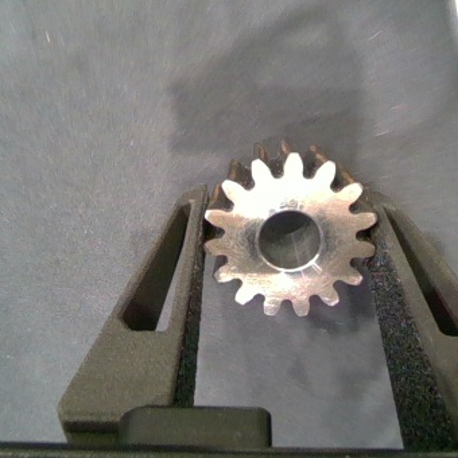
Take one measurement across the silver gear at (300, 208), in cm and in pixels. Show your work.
Actual size ≈ 3.8 cm
Endpoints: (263, 294), (323, 155)
Size in pixels = √((323 − 263)² + (294 − 155)²) = 151 px
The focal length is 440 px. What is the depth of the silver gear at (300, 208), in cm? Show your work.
Depth = focal length × actual size ÷ size in pixels = 440 × 3.8 ÷ 151 = 11.1 cm
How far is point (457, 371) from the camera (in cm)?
7.1
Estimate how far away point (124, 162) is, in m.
0.151
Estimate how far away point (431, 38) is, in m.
0.140
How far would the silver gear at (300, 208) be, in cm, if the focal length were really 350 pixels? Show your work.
Depth = focal length × actual size ÷ size in pixels = 350 × 3.8 ÷ 151 = 8.8 cm
